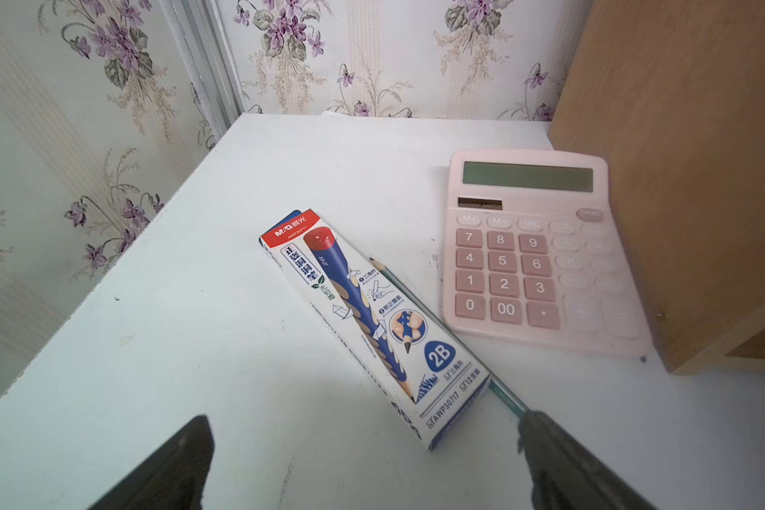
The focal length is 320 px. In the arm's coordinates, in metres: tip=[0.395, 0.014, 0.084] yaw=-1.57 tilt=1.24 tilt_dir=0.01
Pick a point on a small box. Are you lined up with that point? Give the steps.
Small box: at (429, 376)
Spot straight below the gripper: (375, 485)
Error right in the picture ~ 0.030 m
Error up in the picture ~ 0.044 m
Picture right, in the arm's axes = (cos(yaw), sin(yaw)) = (cos(-1.57), sin(-1.57)) = (0.001, -1.000)
Picture up, in the arm's axes = (-sin(yaw), cos(yaw)) = (1.000, 0.001)
Move = error right * picture right + error up * picture up = 0.030 * (0.001, -1.000) + 0.044 * (1.000, 0.001) = (0.044, -0.030) m
Goal = tip + move = (0.395, 0.014) + (0.044, -0.030) = (0.439, -0.016) m
Length of the move = sqrt(0.044**2 + (-0.030)**2) = 0.053 m
Lined up (within 0.02 m)? 0.053 >= 0.02, so no
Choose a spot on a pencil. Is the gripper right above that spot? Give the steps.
Pencil: at (502, 390)
Spot straight below the gripper: (375, 485)
Error right in the picture ~ 0.072 m
Error up in the picture ~ 0.040 m
Picture right, in the arm's axes = (cos(yaw), sin(yaw)) = (cos(-1.57), sin(-1.57)) = (0.001, -1.000)
Picture up, in the arm's axes = (-sin(yaw), cos(yaw)) = (1.000, 0.001)
Move = error right * picture right + error up * picture up = 0.072 * (0.001, -1.000) + 0.040 * (1.000, 0.001) = (0.040, -0.072) m
Goal = tip + move = (0.395, 0.014) + (0.040, -0.072) = (0.435, -0.058) m
Length of the move = sqrt(0.040**2 + (-0.072)**2) = 0.082 m
Lined up (within 0.02 m)? 0.082 >= 0.02, so no
